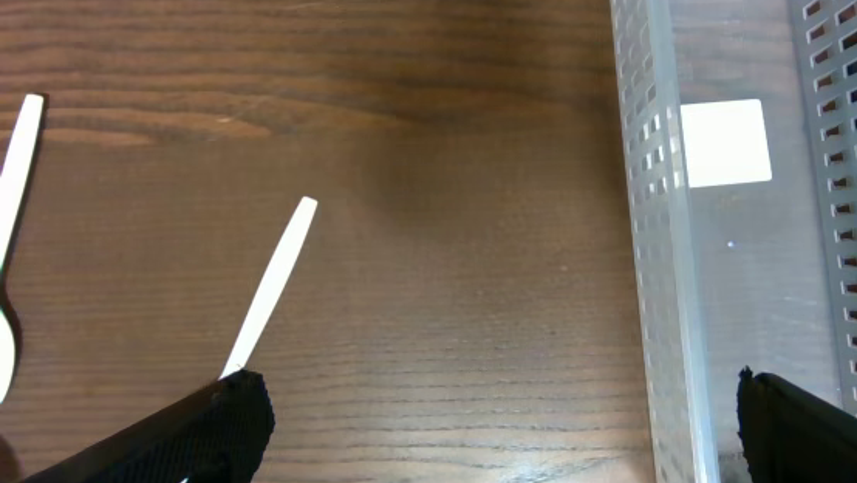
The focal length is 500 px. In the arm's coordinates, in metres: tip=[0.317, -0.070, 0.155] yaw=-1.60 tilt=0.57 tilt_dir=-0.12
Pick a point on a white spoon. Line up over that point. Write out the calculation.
White spoon: at (16, 174)
Spot straight below the gripper: (476, 321)
Offset right in the picture ~ -0.236 m
Offset up in the picture ~ 0.071 m
Picture right, in the arm's axes = (cos(yaw), sin(yaw)) = (cos(-1.60), sin(-1.60)) = (-0.029, -1.000)
Picture up, in the arm's axes = (-sin(yaw), cos(yaw)) = (1.000, -0.029)
Move = offset right * picture right + offset up * picture up = -0.236 * (-0.029, -1.000) + 0.071 * (1.000, -0.029) = (0.078, 0.234) m
Target = tip + move = (0.317, -0.070) + (0.078, 0.234) = (0.395, 0.164) m
Distance to move = sqrt(0.078**2 + 0.234**2) = 0.247 m
Lined up before the move (within 0.02 m)? 0.247 >= 0.02, so no
